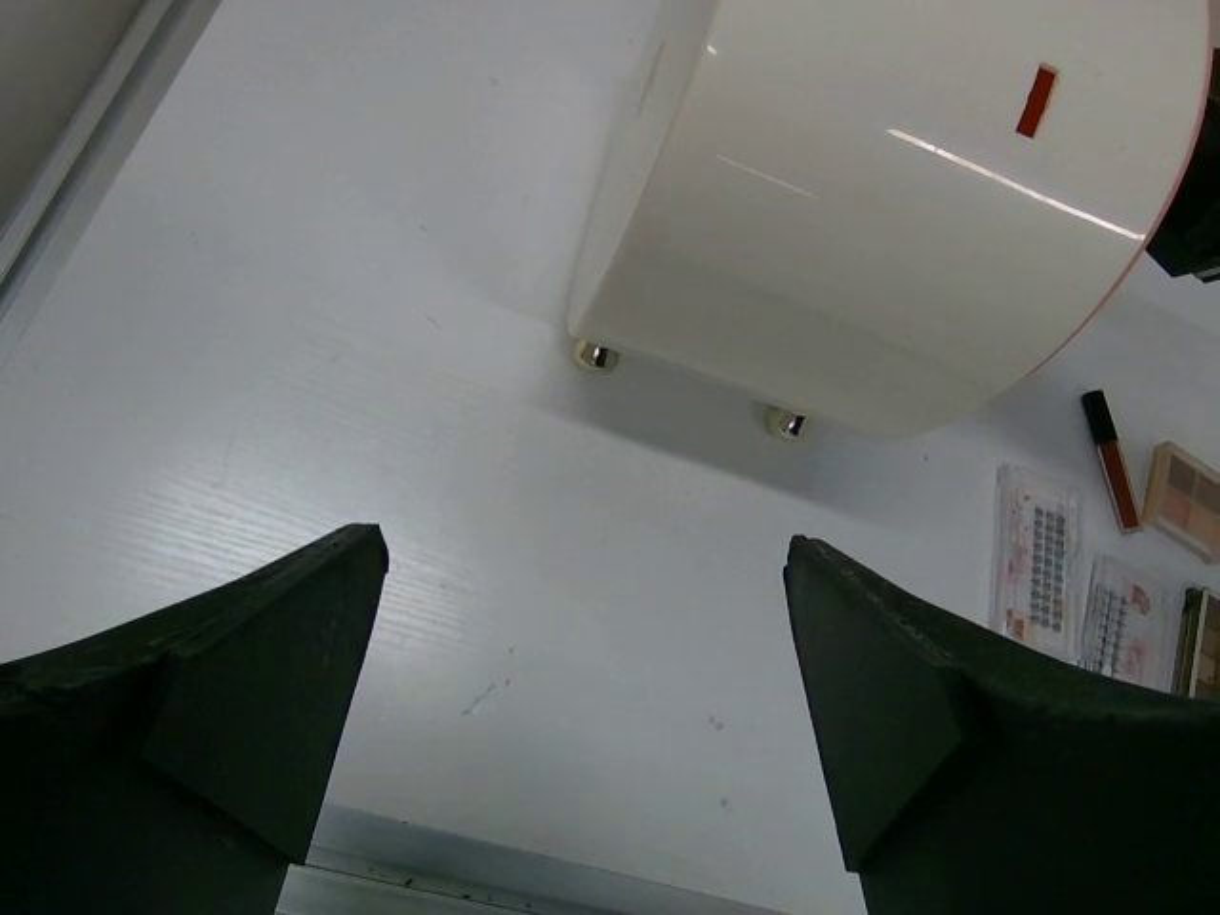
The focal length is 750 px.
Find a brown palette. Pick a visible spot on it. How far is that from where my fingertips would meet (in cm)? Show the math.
Where the fingertips would meet: pixel (579, 548), depth ≈ 14.9 cm
Brown palette: pixel (1184, 487), depth ≈ 54.1 cm
Ahead = object depth − fingertip depth = 54.1 − 14.9 = 39.2 cm
Right of the fingertips ≈ 42.6 cm
Down from the fingertips ≈ 0.0 cm
Total distance = √(ahead² + right² + down²) = √(39.2² + 42.6² + 0.0²) = 57.9 cm
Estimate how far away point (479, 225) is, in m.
0.438
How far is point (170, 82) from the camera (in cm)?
40.6
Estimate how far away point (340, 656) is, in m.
0.127
